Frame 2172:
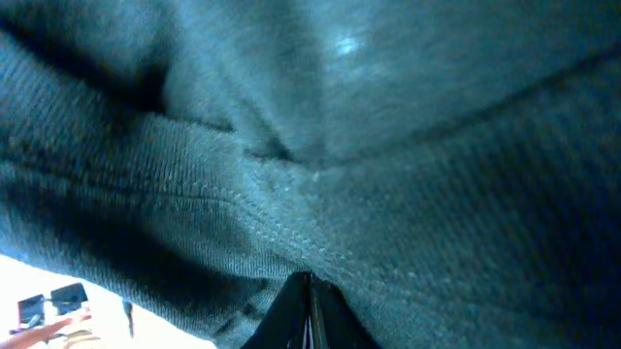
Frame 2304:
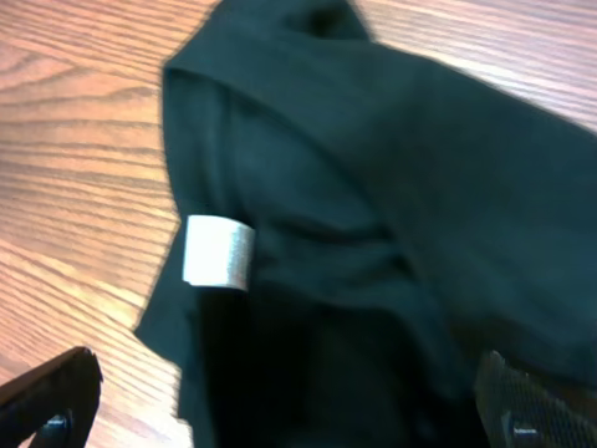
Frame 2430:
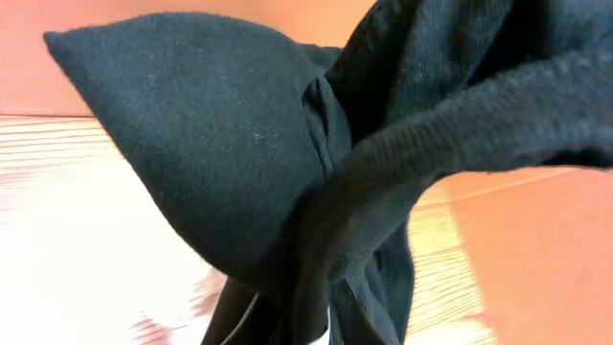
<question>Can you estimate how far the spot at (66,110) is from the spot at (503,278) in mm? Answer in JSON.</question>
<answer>{"answer_mm": 720}</answer>
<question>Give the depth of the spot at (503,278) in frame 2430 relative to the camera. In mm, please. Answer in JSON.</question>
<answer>{"answer_mm": 551}</answer>
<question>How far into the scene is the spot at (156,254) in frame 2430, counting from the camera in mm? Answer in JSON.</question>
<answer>{"answer_mm": 380}</answer>
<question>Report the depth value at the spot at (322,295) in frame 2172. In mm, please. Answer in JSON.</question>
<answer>{"answer_mm": 75}</answer>
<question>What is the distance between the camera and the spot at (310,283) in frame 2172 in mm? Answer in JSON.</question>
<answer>{"answer_mm": 83}</answer>
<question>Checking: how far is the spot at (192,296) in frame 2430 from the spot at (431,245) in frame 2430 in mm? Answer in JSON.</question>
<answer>{"answer_mm": 413}</answer>
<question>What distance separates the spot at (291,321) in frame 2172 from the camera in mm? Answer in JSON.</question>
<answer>{"answer_mm": 64}</answer>
